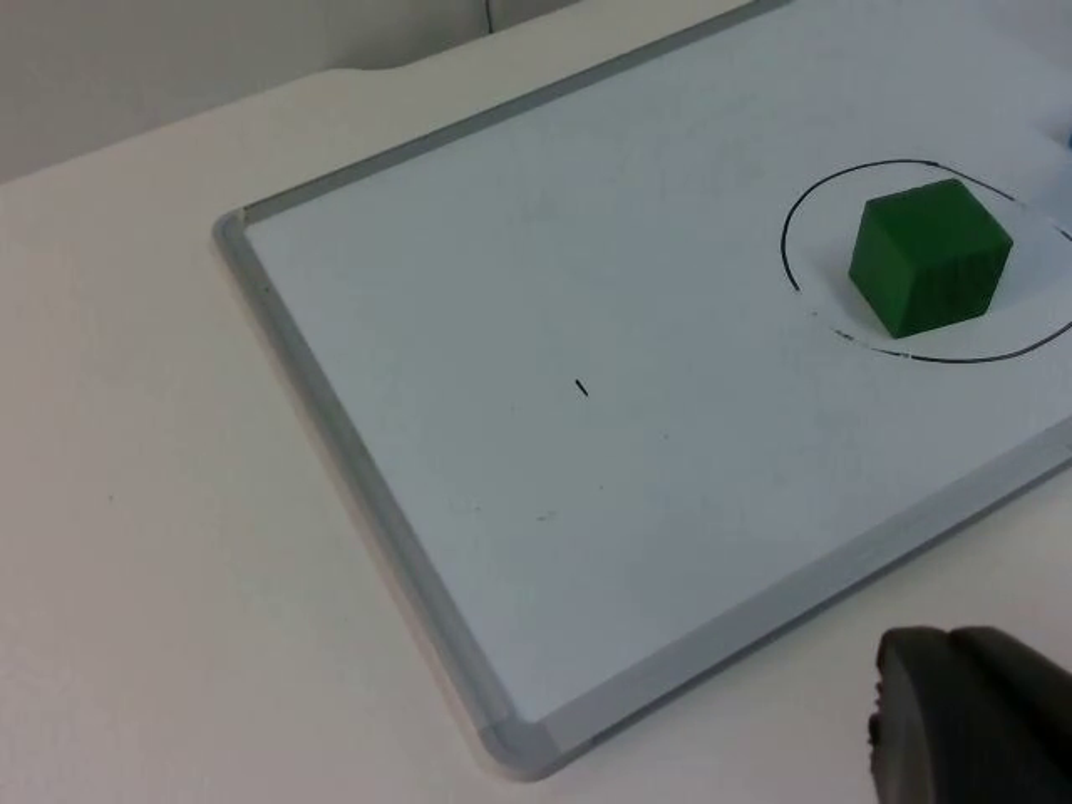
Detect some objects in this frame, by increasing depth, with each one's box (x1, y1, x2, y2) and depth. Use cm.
green cube: [849, 179, 1013, 338]; 47.4 cm
whiteboard: [218, 0, 1072, 777]; 51.9 cm

